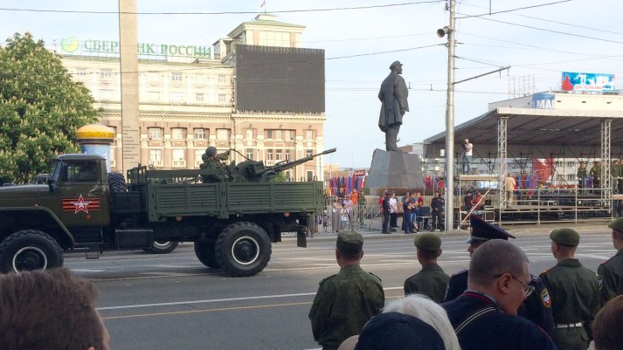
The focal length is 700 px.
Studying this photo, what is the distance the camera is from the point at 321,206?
15.6m

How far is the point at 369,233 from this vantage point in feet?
93.3

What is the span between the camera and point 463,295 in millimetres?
3316

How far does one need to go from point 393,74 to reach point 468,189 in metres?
6.07

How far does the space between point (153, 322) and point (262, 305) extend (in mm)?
1908

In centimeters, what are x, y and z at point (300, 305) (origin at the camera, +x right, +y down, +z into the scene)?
(-18, 203, 1084)

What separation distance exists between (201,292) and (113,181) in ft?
12.4

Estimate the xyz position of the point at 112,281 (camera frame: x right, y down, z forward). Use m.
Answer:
(-3.99, 2.13, 14.03)

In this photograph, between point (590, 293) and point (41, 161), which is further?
point (41, 161)

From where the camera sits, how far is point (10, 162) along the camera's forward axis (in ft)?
133

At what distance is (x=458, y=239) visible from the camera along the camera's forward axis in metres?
24.8

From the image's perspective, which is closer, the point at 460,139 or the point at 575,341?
the point at 575,341

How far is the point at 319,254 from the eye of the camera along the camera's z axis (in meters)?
19.3

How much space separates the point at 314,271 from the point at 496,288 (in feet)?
38.7

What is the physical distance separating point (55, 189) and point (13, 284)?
12.9 metres

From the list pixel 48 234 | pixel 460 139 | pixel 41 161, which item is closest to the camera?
pixel 48 234

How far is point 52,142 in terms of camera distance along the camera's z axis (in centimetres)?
4167

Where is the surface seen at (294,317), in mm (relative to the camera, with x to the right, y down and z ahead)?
(-248, 2027, 9957)

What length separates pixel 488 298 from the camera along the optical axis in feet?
10.6

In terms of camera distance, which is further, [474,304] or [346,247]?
[346,247]

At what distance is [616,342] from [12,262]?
1237cm

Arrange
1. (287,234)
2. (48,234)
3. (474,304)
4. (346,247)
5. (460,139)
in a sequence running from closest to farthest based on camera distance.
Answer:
1. (474,304)
2. (346,247)
3. (48,234)
4. (287,234)
5. (460,139)

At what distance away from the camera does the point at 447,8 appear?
28.7 m
